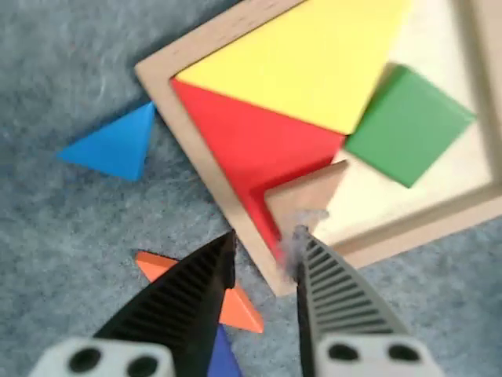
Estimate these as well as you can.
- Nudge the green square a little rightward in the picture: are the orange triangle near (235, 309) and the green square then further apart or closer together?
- further apart
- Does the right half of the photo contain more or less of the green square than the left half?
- more
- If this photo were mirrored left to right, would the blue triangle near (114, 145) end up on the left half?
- no
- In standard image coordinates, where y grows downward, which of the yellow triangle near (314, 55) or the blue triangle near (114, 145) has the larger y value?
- the blue triangle
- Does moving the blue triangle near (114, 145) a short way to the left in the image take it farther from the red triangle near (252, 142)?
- yes
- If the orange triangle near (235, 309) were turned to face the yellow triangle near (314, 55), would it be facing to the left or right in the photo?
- right
